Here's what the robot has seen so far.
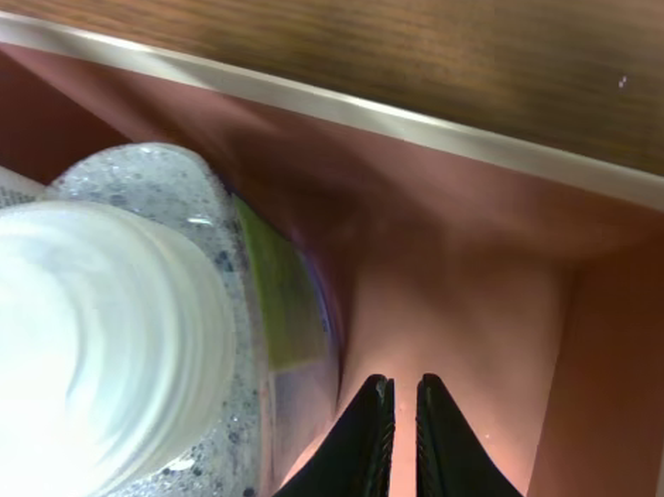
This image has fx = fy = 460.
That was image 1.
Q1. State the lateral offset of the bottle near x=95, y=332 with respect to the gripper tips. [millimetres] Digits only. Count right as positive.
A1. -41

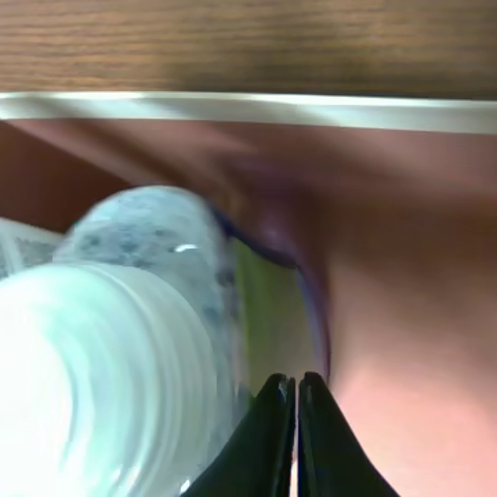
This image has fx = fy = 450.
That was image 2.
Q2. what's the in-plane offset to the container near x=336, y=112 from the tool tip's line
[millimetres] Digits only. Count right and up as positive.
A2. (+10, +57)

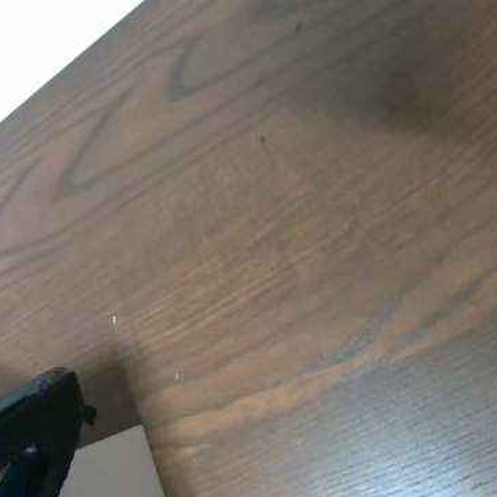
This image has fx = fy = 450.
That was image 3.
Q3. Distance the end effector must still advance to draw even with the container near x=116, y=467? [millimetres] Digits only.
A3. 138

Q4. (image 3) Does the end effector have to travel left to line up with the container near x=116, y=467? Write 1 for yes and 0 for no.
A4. 1

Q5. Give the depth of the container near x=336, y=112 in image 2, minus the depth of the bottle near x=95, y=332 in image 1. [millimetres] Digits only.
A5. 39

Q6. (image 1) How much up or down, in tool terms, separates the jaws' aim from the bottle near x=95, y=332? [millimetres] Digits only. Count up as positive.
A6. +35

